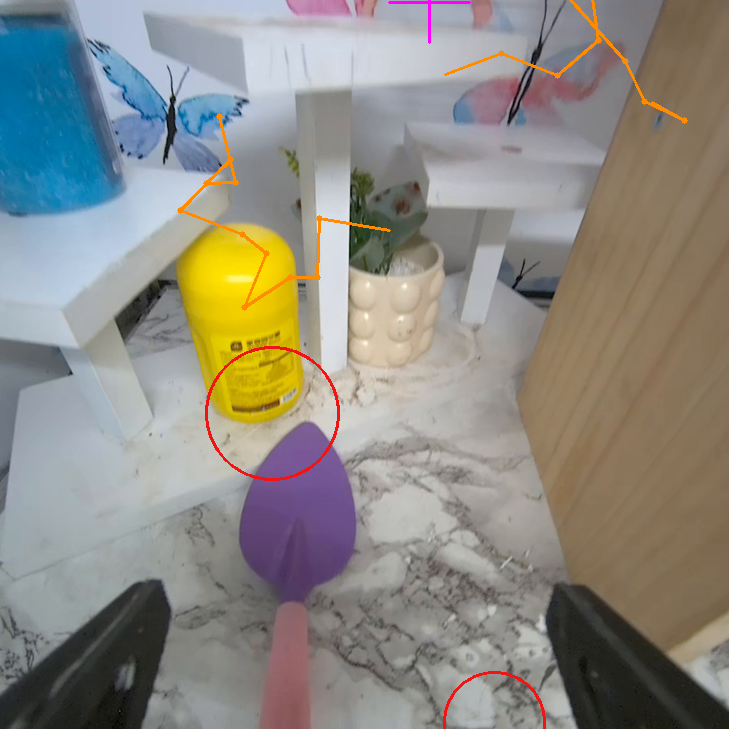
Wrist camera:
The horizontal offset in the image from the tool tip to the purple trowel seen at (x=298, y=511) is 4cm left.
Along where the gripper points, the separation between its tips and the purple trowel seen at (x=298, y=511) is 13cm.
